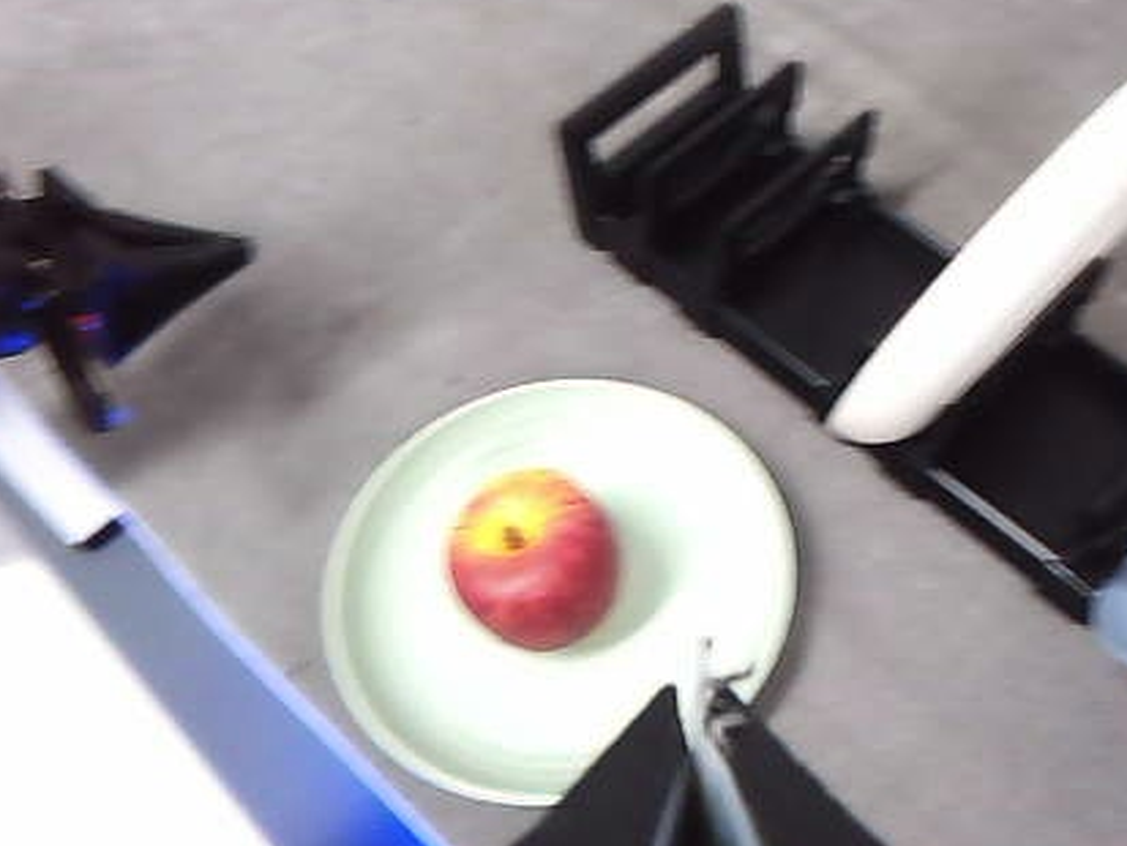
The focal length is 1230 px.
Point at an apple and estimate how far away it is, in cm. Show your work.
Position in the image: (533, 544)
Endpoints: (476, 499), (597, 620)
Span in the image = √((597 - 476)² + (620 - 499)²) = 171 px
True span ≈ 7.1 cm
Distance = focal length · true span / span in the image = 1230 · 7.1 / 171 = 51.1 cm
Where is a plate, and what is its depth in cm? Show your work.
Position in the image: (498, 721)
Endpoints: (342, 692), (763, 467)
Span in the image = √((763 - 342)² + (692 - 467)²) = 477 px
True span ≈ 20.7 cm
Distance = focal length · true span / span in the image = 1230 · 20.7 / 477 = 53.4 cm
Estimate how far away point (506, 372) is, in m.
0.62
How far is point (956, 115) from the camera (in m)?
0.69
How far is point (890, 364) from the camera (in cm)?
43.6
